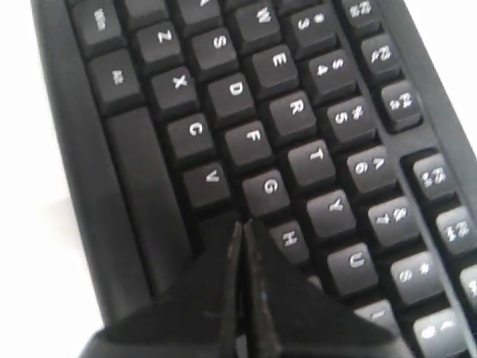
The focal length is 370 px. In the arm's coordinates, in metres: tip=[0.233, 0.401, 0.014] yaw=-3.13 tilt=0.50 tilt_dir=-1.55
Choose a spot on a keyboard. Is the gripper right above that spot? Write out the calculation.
Keyboard: pixel (299, 115)
Where the gripper would land: (241, 264)
Offset right in the image ≈ 0.020 m
Offset up in the image ≈ 0.054 m
Image right, in the arm's axes = (cos(yaw), sin(yaw)) = (cos(-3.13), sin(-3.13)) = (-1.000, -0.012)
Image up, in the arm's axes = (-sin(yaw), cos(yaw)) = (0.012, -1.000)
Move = offset right × image right + offset up × image up = 0.020 × (-1.000, -0.012) + 0.054 × (0.012, -1.000) = (-0.019, -0.054) m
New position = tip + move = (0.233, 0.401) + (-0.019, -0.054) = (0.214, 0.347) m
Distance to move = √((-0.019)² + (-0.054)²) = 0.057 m
Lined up (within 0.02 m)? 0.057 ≥ 0.02, so no
